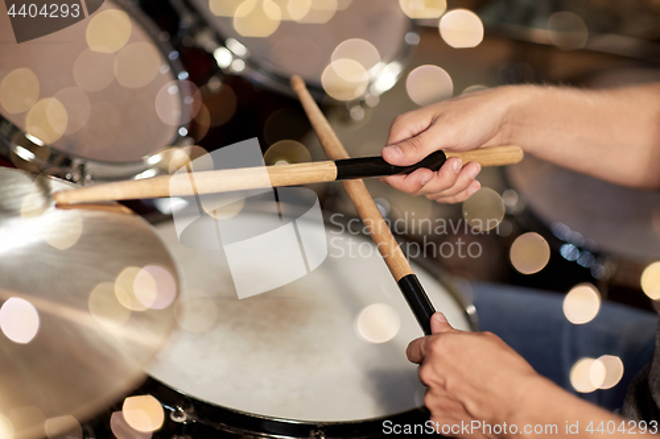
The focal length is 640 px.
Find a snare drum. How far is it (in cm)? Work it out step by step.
Location: (295, 346)
Edge pixels: (149, 367), (471, 327)
Apparent size = sqrt((471 - 149)^2 + (367 - 327)^2) = 324 px
Physical size ≈ 33.5 cm
Depth = focal length * physical size / apparent size = 640 * 33.5 / 324 = 66.2 cm
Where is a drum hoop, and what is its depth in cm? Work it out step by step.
Location: (296, 425)
Edge pixels: (172, 411), (473, 309)
Apparent size = sqrt((473 - 172)^2 + (411 - 309)^2) = 318 px
Physical size ≈ 27.8 cm
Depth = focal length * physical size / apparent size = 640 * 27.8 / 318 = 55.9 cm
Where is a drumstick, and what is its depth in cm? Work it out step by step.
Location: (264, 178)
Edge pixels: (54, 198), (518, 154)
Apparent size = sqrt((518 - 54)^2 + (198 - 154)^2) = 466 px
Physical size ≈ 39.5 cm
Depth = focal length * physical size / apparent size = 640 * 39.5 / 466 = 54.2 cm
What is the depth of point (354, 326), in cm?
71.8
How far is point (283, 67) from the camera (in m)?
0.981
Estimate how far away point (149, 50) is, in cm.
81.9
